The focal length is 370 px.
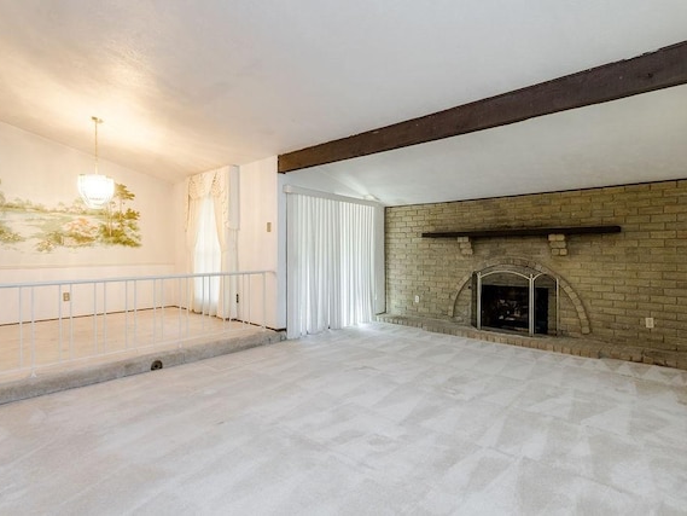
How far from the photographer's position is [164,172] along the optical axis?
6202 millimetres

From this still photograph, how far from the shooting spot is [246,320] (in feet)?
17.2

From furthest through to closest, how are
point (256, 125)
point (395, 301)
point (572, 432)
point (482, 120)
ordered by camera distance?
1. point (395, 301)
2. point (256, 125)
3. point (482, 120)
4. point (572, 432)

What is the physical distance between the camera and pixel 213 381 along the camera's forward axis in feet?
11.2

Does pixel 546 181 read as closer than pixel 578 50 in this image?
No

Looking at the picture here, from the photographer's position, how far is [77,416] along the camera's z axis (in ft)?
8.90

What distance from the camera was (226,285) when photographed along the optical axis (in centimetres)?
557

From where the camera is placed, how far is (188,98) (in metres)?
3.58

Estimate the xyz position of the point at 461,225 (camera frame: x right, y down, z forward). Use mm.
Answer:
(1794, -494, 5532)

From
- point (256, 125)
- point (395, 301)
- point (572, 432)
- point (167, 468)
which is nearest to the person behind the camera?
point (167, 468)

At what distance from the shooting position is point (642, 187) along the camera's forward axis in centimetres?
419

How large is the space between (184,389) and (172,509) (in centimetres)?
160

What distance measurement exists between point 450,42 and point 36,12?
2.96 m

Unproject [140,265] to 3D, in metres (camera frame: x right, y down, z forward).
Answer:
(-3.52, 0.13, 6.42)

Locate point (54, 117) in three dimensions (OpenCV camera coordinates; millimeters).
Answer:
(-3592, -1745, 4625)

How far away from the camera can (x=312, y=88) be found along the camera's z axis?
3.18m

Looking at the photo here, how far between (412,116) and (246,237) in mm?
2951

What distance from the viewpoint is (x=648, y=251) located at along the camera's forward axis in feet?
13.6

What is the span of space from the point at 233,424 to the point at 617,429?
262 cm

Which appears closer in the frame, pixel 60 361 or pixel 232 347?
pixel 60 361

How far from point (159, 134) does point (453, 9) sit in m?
3.85

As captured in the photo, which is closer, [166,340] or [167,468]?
[167,468]

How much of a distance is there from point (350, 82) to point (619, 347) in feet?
13.7
